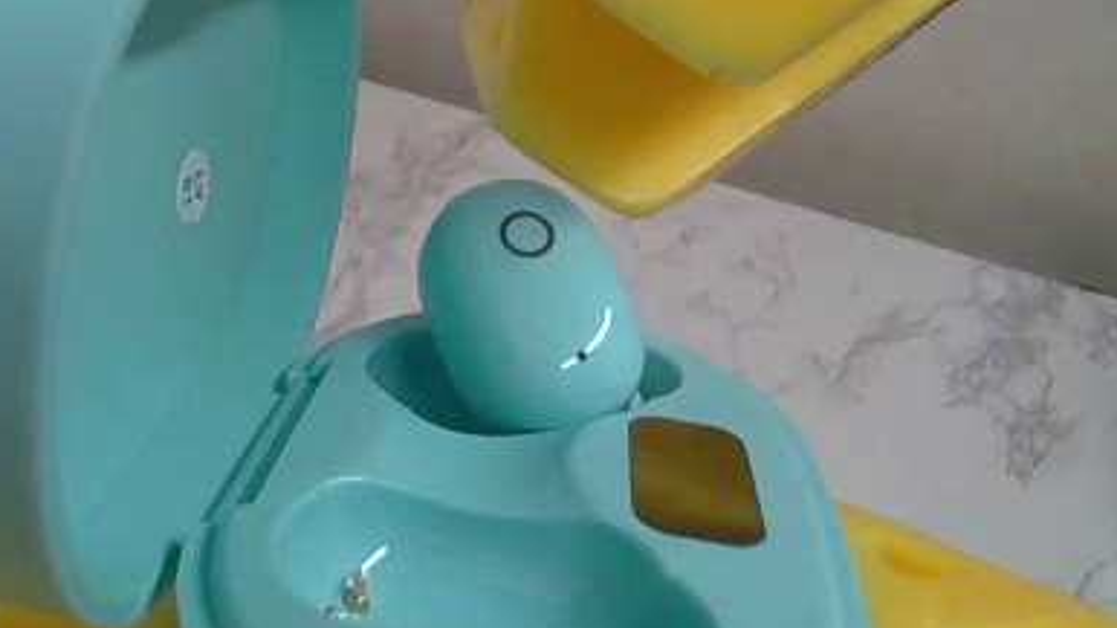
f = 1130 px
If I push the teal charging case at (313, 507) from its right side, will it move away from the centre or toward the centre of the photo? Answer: Away from the centre
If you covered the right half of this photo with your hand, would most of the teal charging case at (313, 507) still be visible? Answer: Yes
